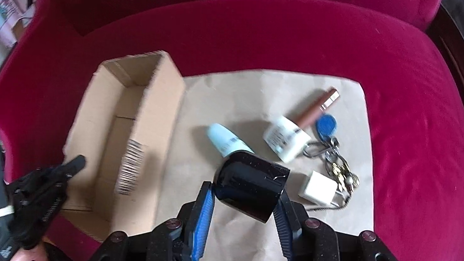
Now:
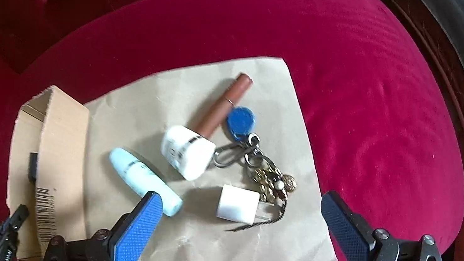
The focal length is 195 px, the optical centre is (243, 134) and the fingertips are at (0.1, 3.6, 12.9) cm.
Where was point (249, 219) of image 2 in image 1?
[327, 202]
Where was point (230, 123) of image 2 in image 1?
[318, 125]
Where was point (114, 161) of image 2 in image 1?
[212, 134]
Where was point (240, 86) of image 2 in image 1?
[331, 98]
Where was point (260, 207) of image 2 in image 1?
[333, 195]
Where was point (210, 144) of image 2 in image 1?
[308, 137]
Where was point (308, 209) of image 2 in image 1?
[362, 204]
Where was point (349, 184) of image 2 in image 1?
[393, 193]
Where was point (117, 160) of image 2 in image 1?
[217, 134]
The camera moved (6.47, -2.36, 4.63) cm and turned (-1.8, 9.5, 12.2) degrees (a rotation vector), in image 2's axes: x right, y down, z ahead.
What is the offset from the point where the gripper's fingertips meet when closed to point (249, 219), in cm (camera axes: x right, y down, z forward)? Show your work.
In image 1: (327, 202)
Lens distortion: too large to triangulate
Depth by eye ≈ 15.5 cm
Right of the camera ≈ 0.5 cm
Down from the camera ≈ 7.2 cm
From the fingertips = (right, down, depth) − fingertips = (0.5, 7.2, 15.5) − (0.1, 3.6, 12.9) = (0.4, 3.6, 2.6) cm
Would closing now pinch that exact spot? no
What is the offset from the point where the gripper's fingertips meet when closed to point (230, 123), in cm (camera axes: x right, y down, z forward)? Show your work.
In image 1: (318, 125)
Lens distortion: too large to triangulate
Depth by eye ≈ 19.5 cm
Right of the camera = (x − centre x) × depth / focal length = (230 − 243) × 19.5 / 195 = -1.3 cm
Down from the camera = (y − centre y) × depth / focal length = (123 − 134) × 19.5 / 195 = -1.1 cm
From the fingertips = (right, down, depth) − fingertips = (-1.3, -1.1, 19.5) − (0.1, 3.6, 12.9) = (-1.4, -4.7, 6.6) cm
Would closing now pinch that exact spot? no
